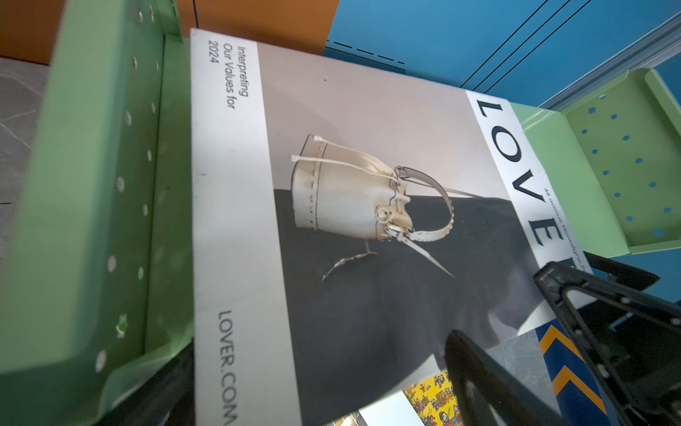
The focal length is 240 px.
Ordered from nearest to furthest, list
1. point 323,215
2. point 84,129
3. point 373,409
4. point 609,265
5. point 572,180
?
1. point 84,129
2. point 323,215
3. point 609,265
4. point 572,180
5. point 373,409

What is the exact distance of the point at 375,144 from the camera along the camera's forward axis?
0.149m

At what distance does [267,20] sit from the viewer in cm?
37.9

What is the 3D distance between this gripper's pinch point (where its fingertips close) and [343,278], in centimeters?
2.8

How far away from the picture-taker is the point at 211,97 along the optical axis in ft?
0.375

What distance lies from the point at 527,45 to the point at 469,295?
1.840 feet

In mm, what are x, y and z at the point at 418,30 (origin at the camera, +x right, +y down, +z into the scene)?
(149, -291, 415)

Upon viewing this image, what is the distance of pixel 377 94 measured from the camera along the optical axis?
6.60 inches

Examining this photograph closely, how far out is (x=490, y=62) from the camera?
0.491m

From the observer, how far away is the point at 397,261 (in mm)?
130

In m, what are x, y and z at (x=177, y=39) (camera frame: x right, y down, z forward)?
(-0.107, -0.110, 0.165)

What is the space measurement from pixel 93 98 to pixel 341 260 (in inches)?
4.00

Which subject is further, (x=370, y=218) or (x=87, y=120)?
(x=370, y=218)

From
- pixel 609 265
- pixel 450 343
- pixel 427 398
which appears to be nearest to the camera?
pixel 450 343

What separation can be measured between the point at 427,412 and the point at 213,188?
505 millimetres

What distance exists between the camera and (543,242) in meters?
0.173

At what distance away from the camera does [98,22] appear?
0.232ft

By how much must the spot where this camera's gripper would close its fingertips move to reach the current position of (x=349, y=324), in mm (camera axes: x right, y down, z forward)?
(7, -1, 13)

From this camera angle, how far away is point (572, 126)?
35.1cm

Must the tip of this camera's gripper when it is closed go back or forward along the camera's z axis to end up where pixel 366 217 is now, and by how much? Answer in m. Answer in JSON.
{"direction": "forward", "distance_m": 0.034}

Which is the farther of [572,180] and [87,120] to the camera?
[572,180]

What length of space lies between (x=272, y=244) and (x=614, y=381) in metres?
0.180

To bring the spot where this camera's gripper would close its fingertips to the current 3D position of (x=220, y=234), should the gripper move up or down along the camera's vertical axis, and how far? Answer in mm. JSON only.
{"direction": "up", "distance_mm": 41}

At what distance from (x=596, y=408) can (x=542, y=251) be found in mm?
654

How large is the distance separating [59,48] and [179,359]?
0.292ft

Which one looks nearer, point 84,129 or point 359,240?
point 84,129

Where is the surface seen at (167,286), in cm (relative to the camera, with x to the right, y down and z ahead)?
(-8.4, 3.7, 12.1)
